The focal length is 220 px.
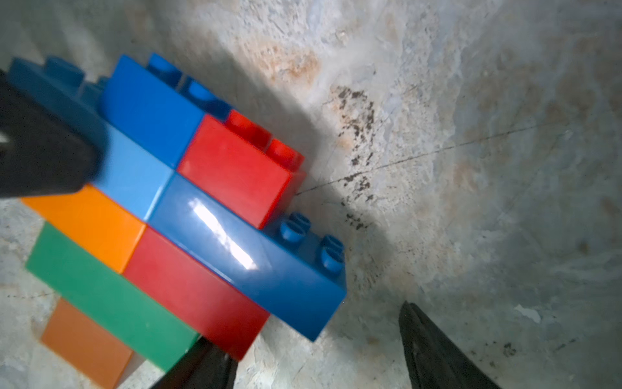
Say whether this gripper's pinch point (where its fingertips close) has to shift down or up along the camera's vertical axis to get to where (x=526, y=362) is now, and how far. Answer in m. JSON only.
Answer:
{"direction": "down", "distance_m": 0.017}

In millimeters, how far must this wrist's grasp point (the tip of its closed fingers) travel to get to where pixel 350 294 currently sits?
18

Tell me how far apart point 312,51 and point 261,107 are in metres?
0.031

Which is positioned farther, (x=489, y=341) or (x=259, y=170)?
(x=489, y=341)

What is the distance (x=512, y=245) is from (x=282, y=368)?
114mm

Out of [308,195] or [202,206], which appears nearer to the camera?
[202,206]

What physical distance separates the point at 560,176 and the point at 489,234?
34 mm

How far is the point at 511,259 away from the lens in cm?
9.1

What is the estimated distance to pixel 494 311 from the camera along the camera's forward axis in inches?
3.67

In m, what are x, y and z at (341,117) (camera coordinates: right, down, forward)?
(0.011, -0.030, 0.093)

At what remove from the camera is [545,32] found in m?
0.084

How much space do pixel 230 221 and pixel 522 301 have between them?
0.397 ft

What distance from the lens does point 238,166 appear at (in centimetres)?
6.6

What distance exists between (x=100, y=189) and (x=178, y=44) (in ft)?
0.219

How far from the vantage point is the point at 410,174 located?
0.092m

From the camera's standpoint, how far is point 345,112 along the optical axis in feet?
0.304

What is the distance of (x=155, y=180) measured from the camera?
67 mm

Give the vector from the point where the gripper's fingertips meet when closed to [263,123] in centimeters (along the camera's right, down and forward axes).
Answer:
(-2.3, -7.9, 0.1)

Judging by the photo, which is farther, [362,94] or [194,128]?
[362,94]

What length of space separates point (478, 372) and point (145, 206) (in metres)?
0.109

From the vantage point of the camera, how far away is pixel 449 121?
0.292 feet

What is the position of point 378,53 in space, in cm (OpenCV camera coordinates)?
(2.6, -5.3, 9.0)

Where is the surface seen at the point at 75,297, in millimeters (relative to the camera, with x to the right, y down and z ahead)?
(-83, 34, 76)

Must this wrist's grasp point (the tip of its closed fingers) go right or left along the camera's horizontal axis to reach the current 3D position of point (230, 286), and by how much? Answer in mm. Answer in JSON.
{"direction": "left", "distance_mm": 27}

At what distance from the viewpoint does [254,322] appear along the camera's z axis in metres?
0.070
